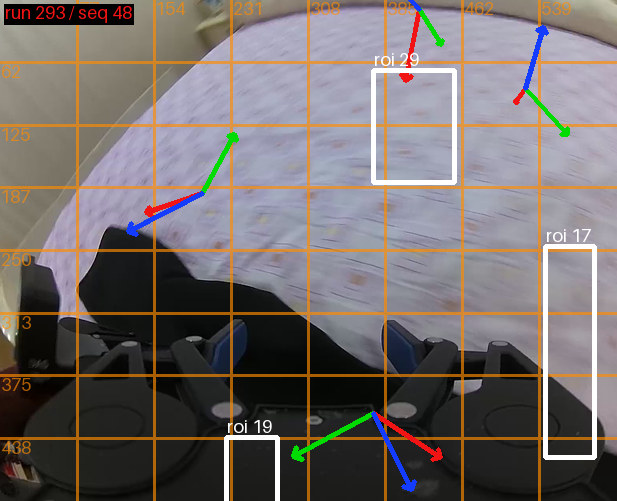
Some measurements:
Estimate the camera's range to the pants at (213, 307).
0.227 metres
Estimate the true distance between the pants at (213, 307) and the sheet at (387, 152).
0.215 metres
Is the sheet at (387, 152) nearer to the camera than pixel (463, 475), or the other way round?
Pixel (463, 475)
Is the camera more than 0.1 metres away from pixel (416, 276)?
Yes
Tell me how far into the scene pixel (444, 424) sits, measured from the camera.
0.048 metres
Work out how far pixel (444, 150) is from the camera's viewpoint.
0.253 metres
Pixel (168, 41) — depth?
1.382 metres
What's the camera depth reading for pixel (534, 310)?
0.158 metres
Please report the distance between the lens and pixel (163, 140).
0.487 metres
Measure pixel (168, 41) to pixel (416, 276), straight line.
2.045 metres
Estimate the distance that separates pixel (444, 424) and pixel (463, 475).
0.014 metres
